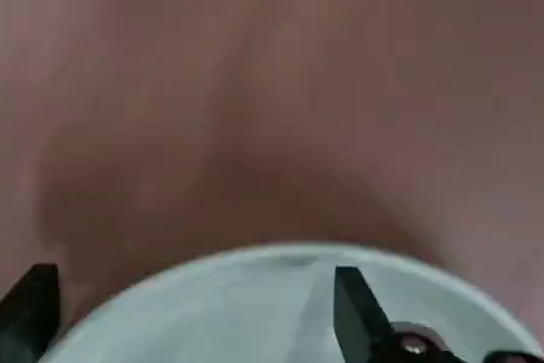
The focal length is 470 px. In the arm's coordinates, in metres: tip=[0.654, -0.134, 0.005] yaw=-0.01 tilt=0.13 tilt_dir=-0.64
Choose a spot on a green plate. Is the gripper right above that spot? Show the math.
Green plate: at (246, 343)
Going straight down, the gripper lands at: (199, 272)
Offset right in the image ≈ 0.016 m
Offset up in the image ≈ -0.024 m
Image right, in the arm's axes = (cos(yaw), sin(yaw)) = (cos(-0.01), sin(-0.01)) = (1.000, -0.010)
Image up, in the arm's axes = (-sin(yaw), cos(yaw)) = (0.010, 1.000)
Move = offset right × image right + offset up × image up = 0.016 × (1.000, -0.010) + (-0.024) × (0.010, 1.000) = (0.016, -0.024) m
Goal = tip + move = (0.654, -0.134) + (0.016, -0.024) = (0.670, -0.158) m
Length of the move = √(0.016² + (-0.024)²) = 0.029 m
Lined up (within 0.02 m)? 0.029 ≥ 0.02, so no
